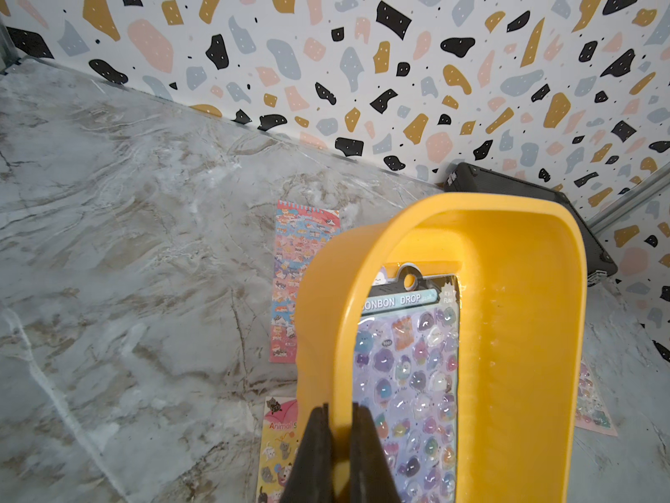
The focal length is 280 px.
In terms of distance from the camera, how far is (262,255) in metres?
0.346

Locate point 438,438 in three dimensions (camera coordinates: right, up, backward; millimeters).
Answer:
(63, -106, -164)

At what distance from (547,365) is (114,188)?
0.434m

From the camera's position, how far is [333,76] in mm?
456

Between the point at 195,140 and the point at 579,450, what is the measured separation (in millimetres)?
644

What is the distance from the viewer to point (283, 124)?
20.08 inches

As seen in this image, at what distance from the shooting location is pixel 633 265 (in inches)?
24.66

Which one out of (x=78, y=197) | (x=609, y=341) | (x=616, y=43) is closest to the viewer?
(x=78, y=197)

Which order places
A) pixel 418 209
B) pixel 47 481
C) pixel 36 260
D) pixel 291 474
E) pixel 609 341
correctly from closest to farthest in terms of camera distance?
1. pixel 291 474
2. pixel 418 209
3. pixel 47 481
4. pixel 36 260
5. pixel 609 341

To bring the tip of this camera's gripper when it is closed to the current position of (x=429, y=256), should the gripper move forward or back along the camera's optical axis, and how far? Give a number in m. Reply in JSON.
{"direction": "forward", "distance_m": 0.080}

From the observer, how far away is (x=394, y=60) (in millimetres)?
441

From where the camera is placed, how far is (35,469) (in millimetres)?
192

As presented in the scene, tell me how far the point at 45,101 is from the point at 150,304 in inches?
12.19

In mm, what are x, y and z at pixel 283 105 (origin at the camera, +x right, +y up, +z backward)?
(-86, 230, -486)

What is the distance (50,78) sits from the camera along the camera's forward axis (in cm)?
39.6

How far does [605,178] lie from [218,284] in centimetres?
81.1

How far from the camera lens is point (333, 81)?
18.11 inches

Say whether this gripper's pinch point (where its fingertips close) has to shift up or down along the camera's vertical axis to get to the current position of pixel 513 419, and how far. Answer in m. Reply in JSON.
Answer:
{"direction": "down", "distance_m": 0.046}

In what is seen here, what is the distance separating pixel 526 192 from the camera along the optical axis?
1.823 feet

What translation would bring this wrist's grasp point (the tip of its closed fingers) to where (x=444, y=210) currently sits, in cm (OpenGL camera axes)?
(3.5, 6.7, -0.3)

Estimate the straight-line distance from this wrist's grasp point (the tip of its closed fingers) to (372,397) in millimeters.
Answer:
56

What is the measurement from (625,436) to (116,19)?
0.878 metres

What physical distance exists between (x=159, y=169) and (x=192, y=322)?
0.205 metres

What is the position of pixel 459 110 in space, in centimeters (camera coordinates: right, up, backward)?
(22.1, 23.1, -49.9)

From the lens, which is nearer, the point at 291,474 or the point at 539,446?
the point at 291,474
